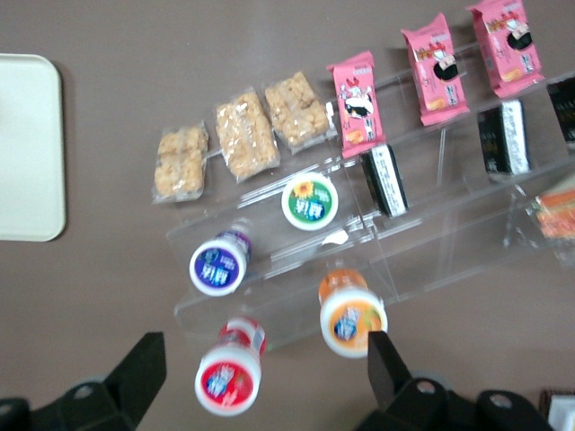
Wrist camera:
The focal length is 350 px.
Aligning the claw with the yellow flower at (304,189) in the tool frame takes 2 cm to the right and 6 cm up.
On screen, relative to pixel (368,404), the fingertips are higher.
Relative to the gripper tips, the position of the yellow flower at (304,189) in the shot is higher.
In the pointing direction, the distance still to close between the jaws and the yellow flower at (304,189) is 19 cm.
